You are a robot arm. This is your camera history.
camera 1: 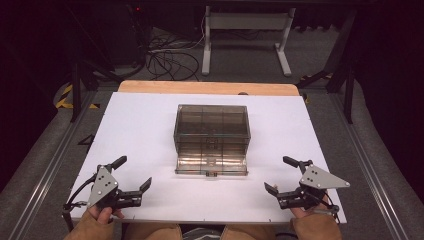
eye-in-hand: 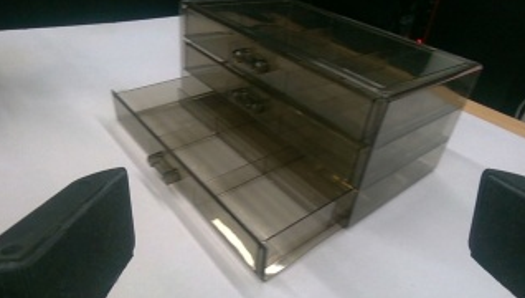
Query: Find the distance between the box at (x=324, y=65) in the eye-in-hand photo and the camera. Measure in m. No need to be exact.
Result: 0.23 meters
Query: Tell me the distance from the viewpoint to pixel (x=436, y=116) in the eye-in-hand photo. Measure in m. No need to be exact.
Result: 0.27 meters
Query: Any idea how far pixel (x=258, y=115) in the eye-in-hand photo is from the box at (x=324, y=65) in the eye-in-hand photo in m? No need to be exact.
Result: 0.08 meters
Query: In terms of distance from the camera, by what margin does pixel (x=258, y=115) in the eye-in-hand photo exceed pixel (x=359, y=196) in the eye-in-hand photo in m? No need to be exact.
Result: 0.05 meters
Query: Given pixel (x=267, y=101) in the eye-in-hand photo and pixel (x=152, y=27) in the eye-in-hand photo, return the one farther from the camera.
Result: pixel (x=152, y=27) in the eye-in-hand photo
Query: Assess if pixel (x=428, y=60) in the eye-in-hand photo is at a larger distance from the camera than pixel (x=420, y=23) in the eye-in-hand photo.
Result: no
